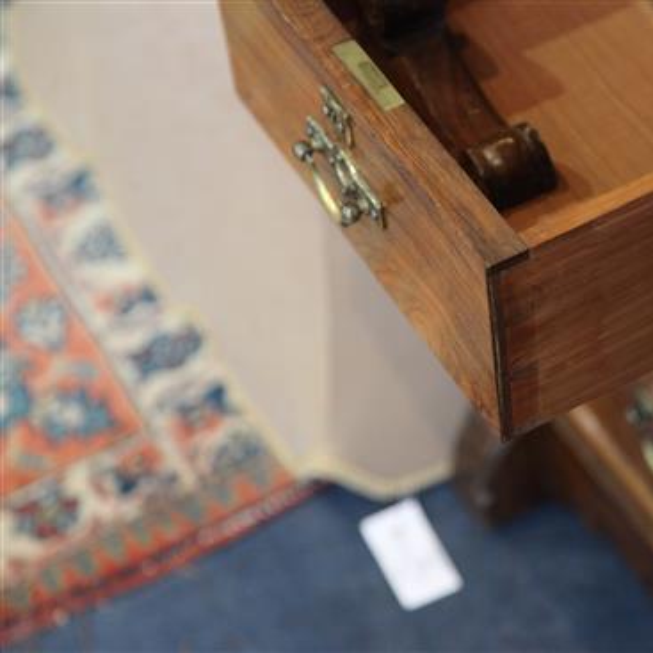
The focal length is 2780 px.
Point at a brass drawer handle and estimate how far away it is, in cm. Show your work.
Location: (344, 178)
Opposite edges: (306, 118), (383, 228)
Apparent size = √((383 − 306)² + (228 − 118)²) = 134 px
Actual size ≈ 7.7 cm
Depth = focal length × actual size ÷ apparent size = 2780 × 7.7 ÷ 134 = 159.7 cm
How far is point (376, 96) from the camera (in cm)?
152.4
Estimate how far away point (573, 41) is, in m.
1.694
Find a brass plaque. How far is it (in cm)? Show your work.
Location: (369, 75)
Opposite edges: (338, 43), (395, 105)
Apparent size = √((395 − 338)² + (105 − 43)²) = 84 px
Actual size ≈ 4.7 cm
Depth = focal length × actual size ÷ apparent size = 2780 × 4.7 ÷ 84 = 155.5 cm
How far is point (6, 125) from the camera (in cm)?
264.0
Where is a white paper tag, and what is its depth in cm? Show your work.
Location: (410, 554)
Opposite edges: (383, 509), (438, 598)
Apparent size = √((438 − 383)² + (598 − 509)²) = 105 px
Actual size ≈ 8.7 cm
Depth = focal length × actual size ÷ apparent size = 2780 × 8.7 ÷ 105 = 230.3 cm
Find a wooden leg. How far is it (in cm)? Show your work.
Location: (500, 472)
Opposite edges: (456, 459), (545, 483)
Apparent size = √((545 − 456)² + (483 − 459)²) = 92 px
Actual size ≈ 7.6 cm
Depth = focal length × actual size ÷ apparent size = 2780 × 7.6 ÷ 92 = 229.7 cm
